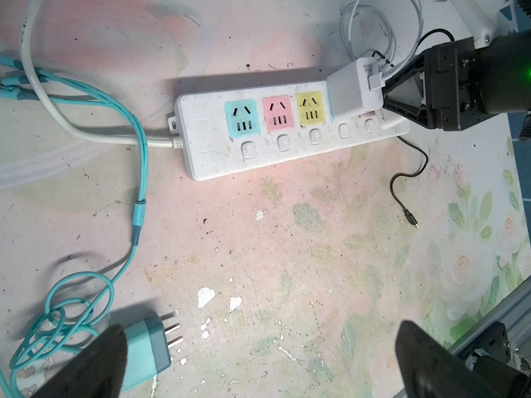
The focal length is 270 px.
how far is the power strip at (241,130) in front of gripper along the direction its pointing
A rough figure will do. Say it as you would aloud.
one hundred ninety-eight millimetres
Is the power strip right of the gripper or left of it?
left
